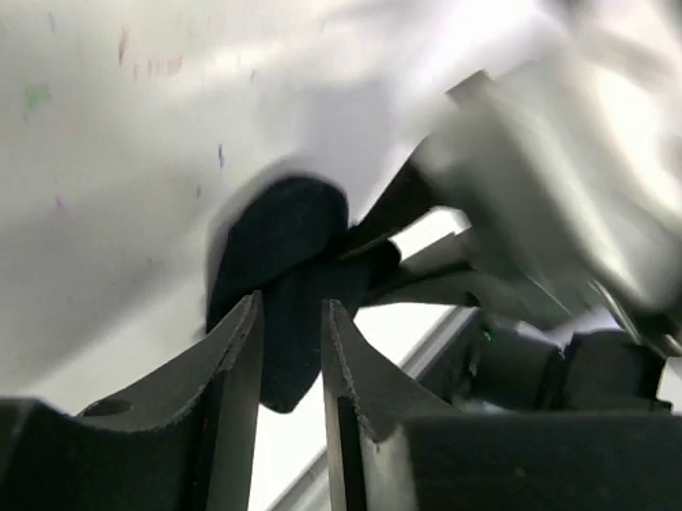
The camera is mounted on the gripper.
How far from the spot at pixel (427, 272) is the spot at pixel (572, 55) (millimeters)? My estimate is 123 millimeters.
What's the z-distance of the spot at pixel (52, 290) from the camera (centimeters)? 15.2 centimeters, roughly.
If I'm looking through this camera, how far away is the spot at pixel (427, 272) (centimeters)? Maybe 19.6 centimeters.
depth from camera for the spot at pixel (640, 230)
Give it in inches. The spot at pixel (640, 230) sits about 3.1 inches away.
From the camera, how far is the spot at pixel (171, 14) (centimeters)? The camera is 16.5 centimeters from the spot at pixel (171, 14).
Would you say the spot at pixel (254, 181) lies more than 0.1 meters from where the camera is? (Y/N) Y
